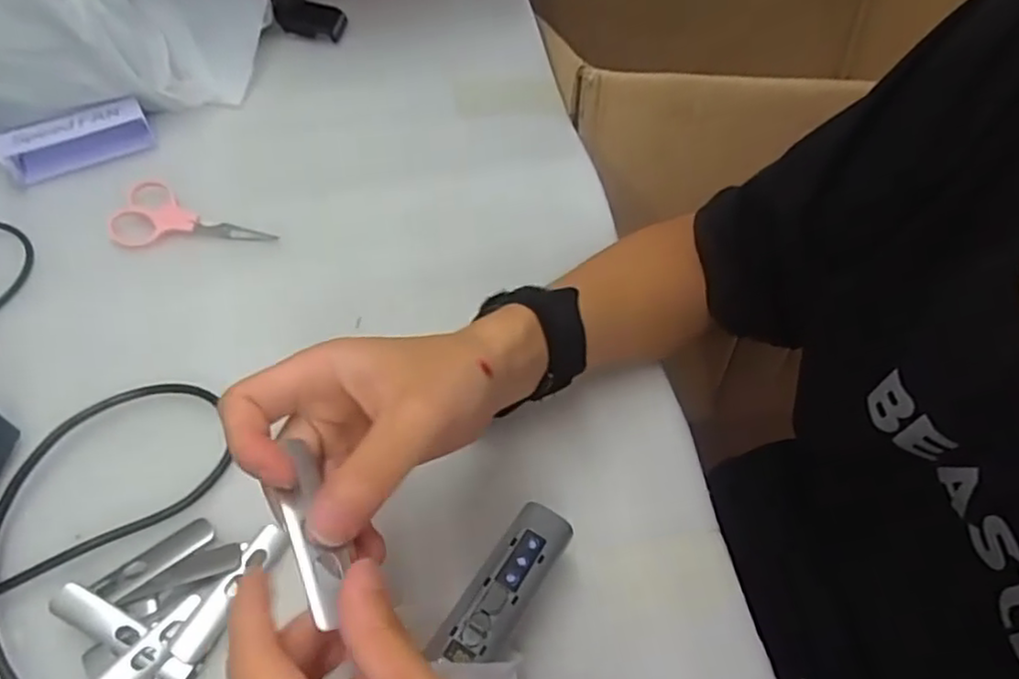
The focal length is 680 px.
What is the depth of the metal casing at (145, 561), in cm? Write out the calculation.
Endpoints: (99, 596), (211, 524)
Actual size ≈ 7.2 cm
Apparent size = √((211 − 99)² + (596 − 524)²) = 133 px
Distance from the camera = focal length × actual size ÷ apparent size = 680 × 7.2 ÷ 133 = 36.8 cm
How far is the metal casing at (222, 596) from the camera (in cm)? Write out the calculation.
Endpoints: (280, 528), (179, 661)
Actual size ≈ 8.7 cm
Apparent size = √((280 − 179)² + (661 − 528)²) = 167 px
Distance from the camera = focal length × actual size ÷ apparent size = 680 × 8.7 ÷ 167 = 35.4 cm
